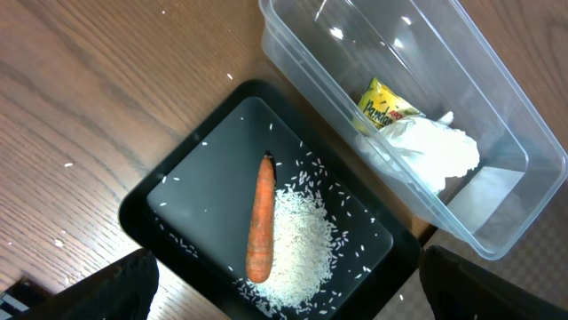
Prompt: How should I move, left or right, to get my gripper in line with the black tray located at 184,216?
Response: Hmm, left.

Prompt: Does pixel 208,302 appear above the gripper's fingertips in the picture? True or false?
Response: False.

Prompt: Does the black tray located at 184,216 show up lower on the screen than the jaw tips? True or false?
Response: False.

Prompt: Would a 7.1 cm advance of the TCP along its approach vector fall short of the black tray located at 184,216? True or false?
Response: true

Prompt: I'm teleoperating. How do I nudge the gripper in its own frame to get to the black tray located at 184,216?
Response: It's 10.4 cm left, 11.0 cm down and 16.9 cm forward.

